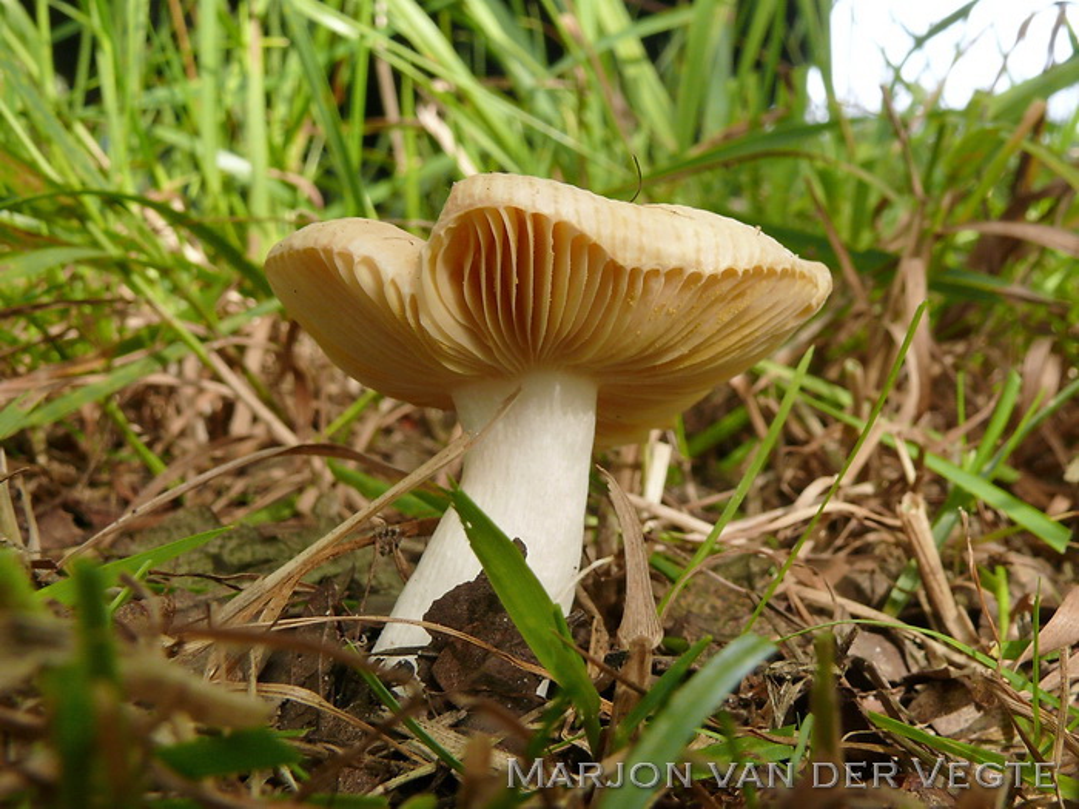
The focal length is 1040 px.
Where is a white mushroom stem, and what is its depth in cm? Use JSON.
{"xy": [514, 492], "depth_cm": 13.1}
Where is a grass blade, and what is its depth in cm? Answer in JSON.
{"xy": [531, 612], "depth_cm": 10.0}
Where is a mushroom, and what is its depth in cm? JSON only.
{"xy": [544, 341], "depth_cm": 12.6}
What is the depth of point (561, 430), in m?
0.133
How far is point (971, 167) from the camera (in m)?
0.181
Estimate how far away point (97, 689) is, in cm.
7.2
